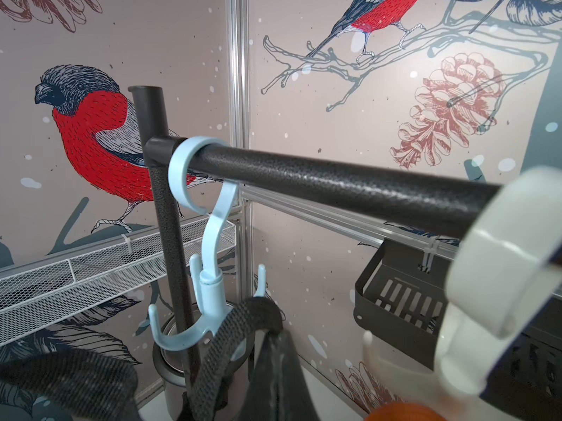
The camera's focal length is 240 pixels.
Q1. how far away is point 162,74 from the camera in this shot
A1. 47.3 cm or so.

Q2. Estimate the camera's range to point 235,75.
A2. About 56.9 cm from the camera.

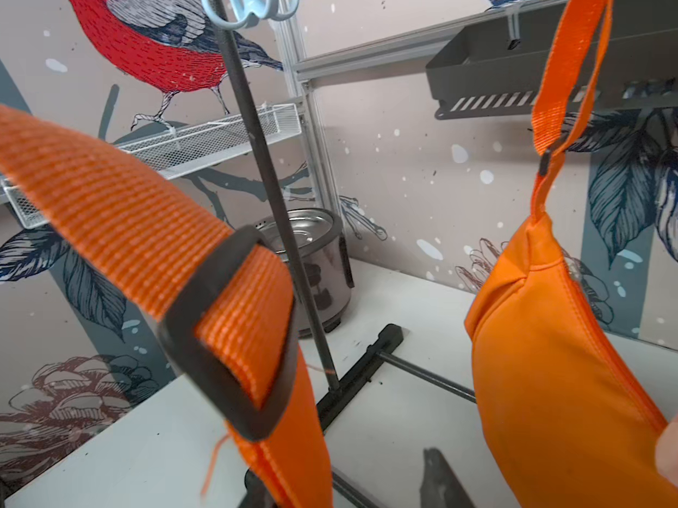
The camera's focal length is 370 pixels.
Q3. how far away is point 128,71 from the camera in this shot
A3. 60.7 cm or so.

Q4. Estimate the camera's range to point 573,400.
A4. About 26.3 cm from the camera.

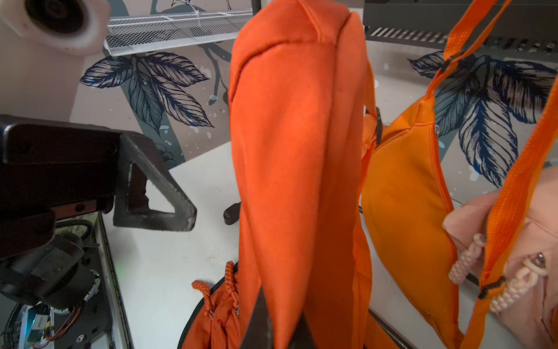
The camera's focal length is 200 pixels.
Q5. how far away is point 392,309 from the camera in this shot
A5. 34.4 cm or so.

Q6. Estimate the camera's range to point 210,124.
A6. About 74.7 cm from the camera.

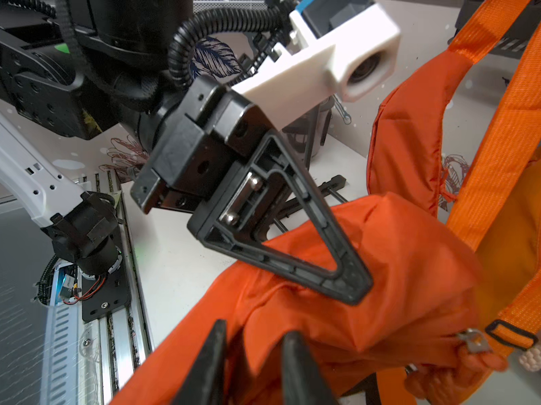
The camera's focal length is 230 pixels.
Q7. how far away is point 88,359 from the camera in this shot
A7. 31.9 cm or so.

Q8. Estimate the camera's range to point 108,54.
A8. About 12.2 cm from the camera.

